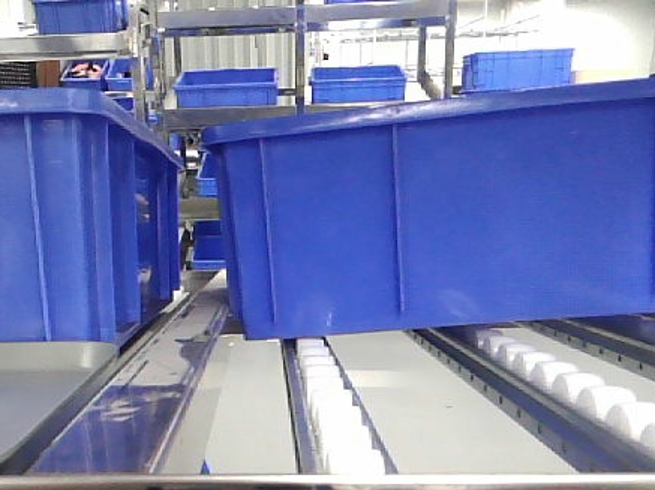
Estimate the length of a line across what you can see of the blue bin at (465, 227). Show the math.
True size ~ 17.0 cm
Endpoints: (456, 100), (472, 323)
Apparent size = sqrt((472 - 456)**2 + (323 - 100)**2) = 224 px
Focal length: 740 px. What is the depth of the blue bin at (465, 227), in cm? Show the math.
Depth = focal length * true size / apparent size = 740 * 17.0 / 224 = 56.2 cm
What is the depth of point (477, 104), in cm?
54.3
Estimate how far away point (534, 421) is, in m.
0.428
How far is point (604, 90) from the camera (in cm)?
53.8
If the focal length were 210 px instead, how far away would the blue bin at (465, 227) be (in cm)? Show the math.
Depth = focal length * true size / apparent size = 210 * 17.0 / 224 = 15.9 cm
